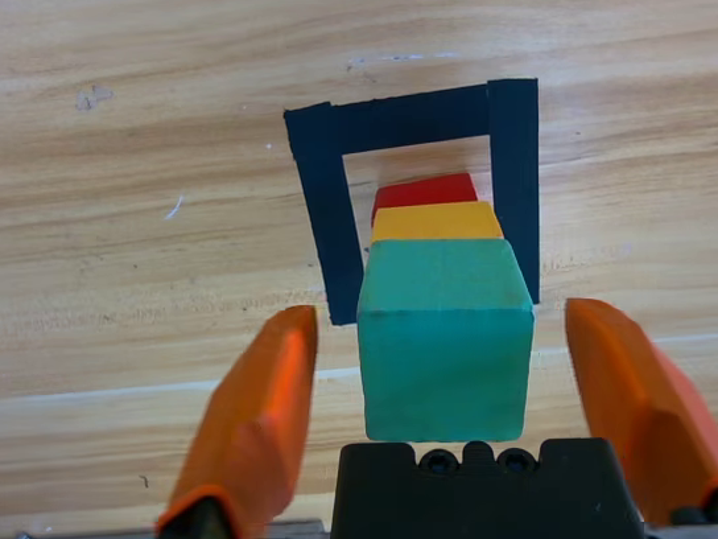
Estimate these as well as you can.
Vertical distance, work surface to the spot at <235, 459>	15.6 cm.
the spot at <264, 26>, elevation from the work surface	0.0 cm.
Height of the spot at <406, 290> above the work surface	11.2 cm.
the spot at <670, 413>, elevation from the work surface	14.5 cm.
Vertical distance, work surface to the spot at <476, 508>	17.3 cm.
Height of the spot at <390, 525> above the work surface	17.5 cm.
